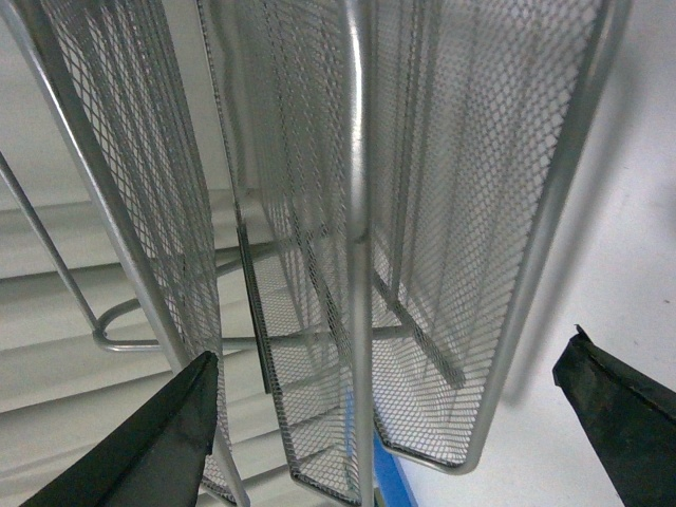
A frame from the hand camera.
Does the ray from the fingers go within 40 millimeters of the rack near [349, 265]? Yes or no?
yes

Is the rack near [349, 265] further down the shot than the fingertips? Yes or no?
no

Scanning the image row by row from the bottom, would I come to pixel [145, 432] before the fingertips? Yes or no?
yes

